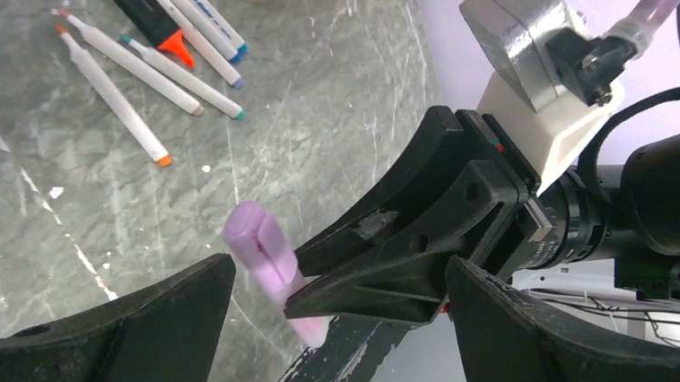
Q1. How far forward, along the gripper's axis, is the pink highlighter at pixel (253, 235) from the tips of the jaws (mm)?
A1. 15 millimetres in the pointing direction.

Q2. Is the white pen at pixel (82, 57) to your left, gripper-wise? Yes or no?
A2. Yes.

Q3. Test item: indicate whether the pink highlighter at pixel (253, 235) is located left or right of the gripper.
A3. Left, I think.

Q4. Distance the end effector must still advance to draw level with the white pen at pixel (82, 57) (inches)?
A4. Estimated 6.7 inches.

